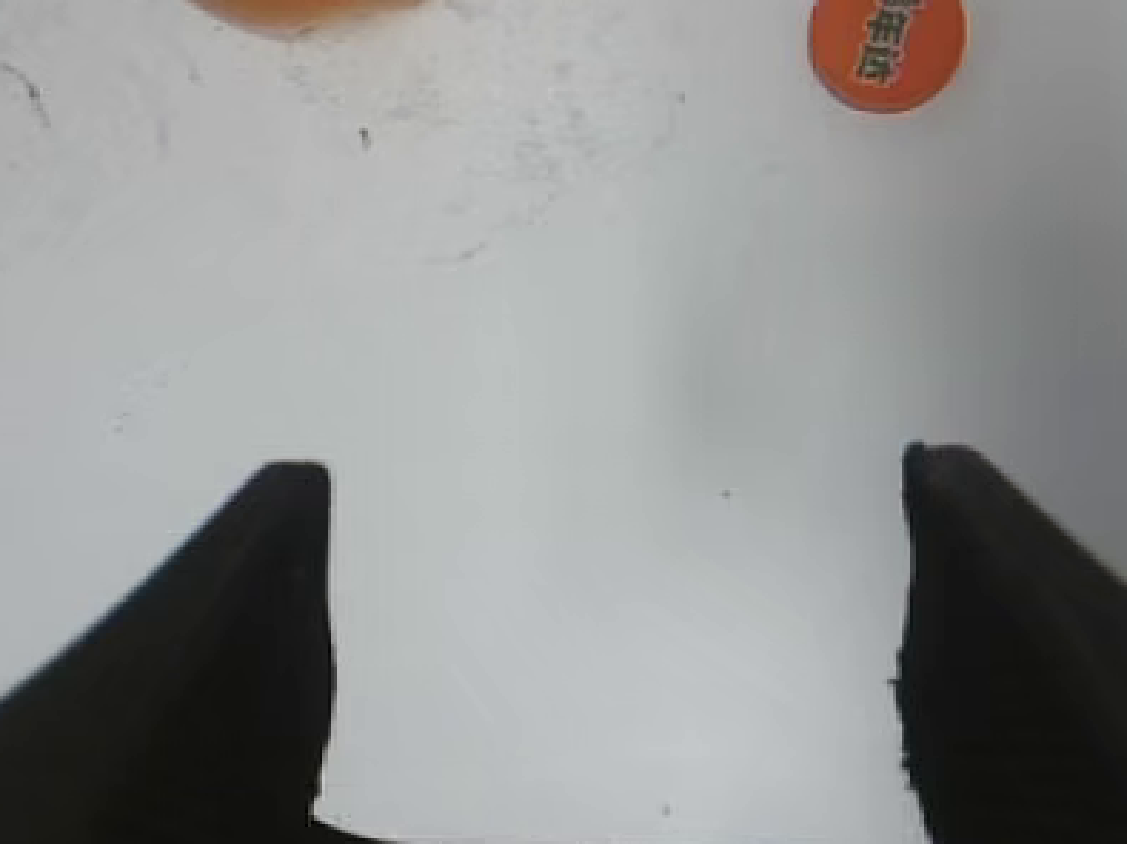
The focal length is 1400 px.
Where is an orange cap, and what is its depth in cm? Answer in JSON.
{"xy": [888, 27], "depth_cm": 25.9}
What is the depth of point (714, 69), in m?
0.275
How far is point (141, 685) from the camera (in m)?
0.083
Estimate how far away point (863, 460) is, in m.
0.268
